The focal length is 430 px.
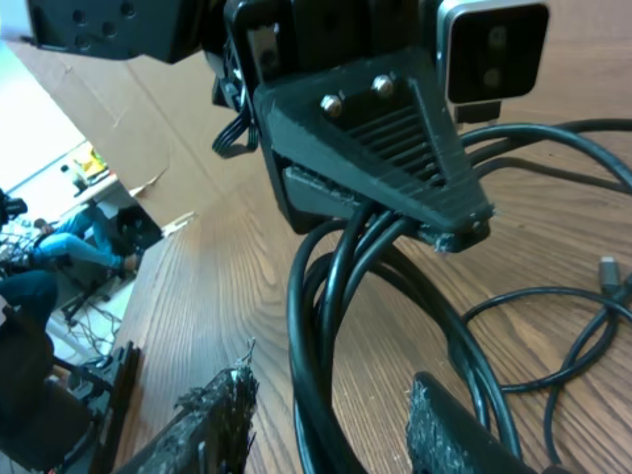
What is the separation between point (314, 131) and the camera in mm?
143

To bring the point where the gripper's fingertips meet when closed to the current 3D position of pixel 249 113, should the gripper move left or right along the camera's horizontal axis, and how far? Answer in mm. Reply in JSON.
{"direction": "left", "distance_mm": 34}

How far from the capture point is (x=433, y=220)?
0.122 metres

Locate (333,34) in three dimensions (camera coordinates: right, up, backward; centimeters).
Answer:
(0.7, 7.4, -15.6)

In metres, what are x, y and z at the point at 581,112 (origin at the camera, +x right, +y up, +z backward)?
(0.287, 0.135, -0.445)

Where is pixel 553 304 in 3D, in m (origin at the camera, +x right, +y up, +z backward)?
(0.162, -0.046, -0.283)

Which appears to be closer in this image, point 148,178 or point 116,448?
point 116,448

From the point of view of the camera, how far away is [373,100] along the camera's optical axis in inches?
5.95

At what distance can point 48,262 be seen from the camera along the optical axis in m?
3.156

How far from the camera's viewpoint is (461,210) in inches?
4.81

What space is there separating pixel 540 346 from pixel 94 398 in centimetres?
43.2

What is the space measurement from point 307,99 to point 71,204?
12.728 feet

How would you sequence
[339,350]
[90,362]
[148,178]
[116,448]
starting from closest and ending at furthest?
[339,350] → [116,448] → [90,362] → [148,178]

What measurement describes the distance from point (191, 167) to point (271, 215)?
285 millimetres

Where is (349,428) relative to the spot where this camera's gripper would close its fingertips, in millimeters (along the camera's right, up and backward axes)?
(20, -99, -201)

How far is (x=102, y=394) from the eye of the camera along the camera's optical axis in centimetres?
46.0

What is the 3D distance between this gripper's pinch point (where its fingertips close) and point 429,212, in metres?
0.058

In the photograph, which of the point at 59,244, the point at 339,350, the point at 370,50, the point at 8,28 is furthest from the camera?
the point at 59,244

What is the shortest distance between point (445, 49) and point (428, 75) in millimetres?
38

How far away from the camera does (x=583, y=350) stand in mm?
247

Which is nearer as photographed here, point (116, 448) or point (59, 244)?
point (116, 448)

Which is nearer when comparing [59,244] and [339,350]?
[339,350]

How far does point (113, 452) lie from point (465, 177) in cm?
43.1

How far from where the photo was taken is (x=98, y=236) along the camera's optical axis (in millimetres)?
3417

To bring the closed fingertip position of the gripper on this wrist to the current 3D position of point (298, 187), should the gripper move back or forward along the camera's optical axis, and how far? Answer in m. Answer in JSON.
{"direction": "forward", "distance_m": 0.072}

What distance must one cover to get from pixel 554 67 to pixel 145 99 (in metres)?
0.697

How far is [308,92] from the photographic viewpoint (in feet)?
0.492
